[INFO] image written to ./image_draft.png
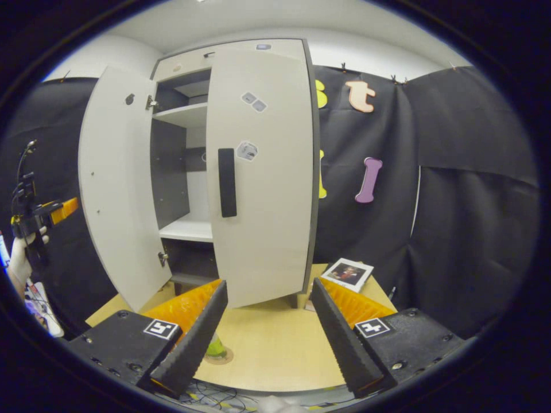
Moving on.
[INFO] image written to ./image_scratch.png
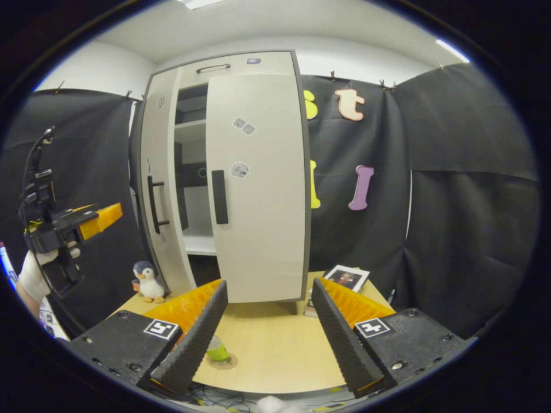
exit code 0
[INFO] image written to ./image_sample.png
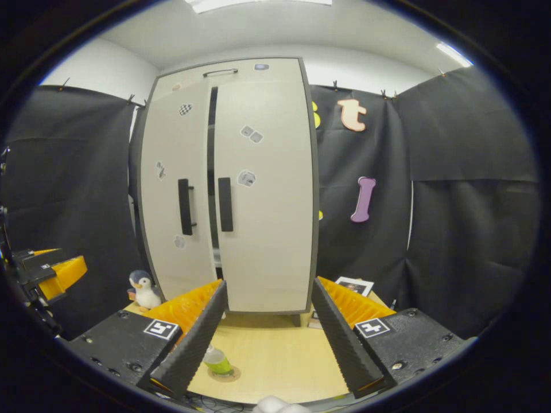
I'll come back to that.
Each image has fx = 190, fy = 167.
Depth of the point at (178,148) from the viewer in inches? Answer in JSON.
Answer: {"estimate_in": 16.4}
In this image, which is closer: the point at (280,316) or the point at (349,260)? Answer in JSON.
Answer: {"estimate": "point at (280,316)"}
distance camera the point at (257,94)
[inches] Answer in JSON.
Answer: {"estimate_in": 16.4}
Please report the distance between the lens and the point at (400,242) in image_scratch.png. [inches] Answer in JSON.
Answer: {"estimate_in": 40.0}
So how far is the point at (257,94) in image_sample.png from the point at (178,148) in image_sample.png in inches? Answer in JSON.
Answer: {"estimate_in": 10.8}
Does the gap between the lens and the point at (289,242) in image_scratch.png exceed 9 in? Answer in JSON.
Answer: {"estimate": true}
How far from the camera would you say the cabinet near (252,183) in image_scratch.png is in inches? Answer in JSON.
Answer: {"estimate_in": 17.8}
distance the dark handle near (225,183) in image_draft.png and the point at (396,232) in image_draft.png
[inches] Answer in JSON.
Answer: {"estimate_in": 43.8}
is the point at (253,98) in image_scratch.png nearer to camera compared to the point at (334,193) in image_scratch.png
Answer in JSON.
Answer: {"estimate": true}
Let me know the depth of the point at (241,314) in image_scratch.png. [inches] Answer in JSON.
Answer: {"estimate_in": 24.1}
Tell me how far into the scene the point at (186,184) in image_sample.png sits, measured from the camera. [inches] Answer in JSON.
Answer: {"estimate_in": 16.3}
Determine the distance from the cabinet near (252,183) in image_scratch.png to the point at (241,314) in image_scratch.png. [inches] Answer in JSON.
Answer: {"estimate_in": 22.9}
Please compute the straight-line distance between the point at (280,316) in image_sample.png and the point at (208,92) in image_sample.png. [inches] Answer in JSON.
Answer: {"estimate_in": 36.7}
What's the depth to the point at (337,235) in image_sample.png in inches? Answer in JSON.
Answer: {"estimate_in": 40.4}
